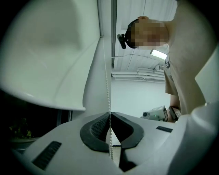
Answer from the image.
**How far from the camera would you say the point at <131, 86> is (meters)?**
~2.05 metres

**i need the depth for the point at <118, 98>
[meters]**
~1.84 metres

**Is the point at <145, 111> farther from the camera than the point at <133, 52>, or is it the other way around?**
the point at <145, 111>

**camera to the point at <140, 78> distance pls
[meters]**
~2.17 metres

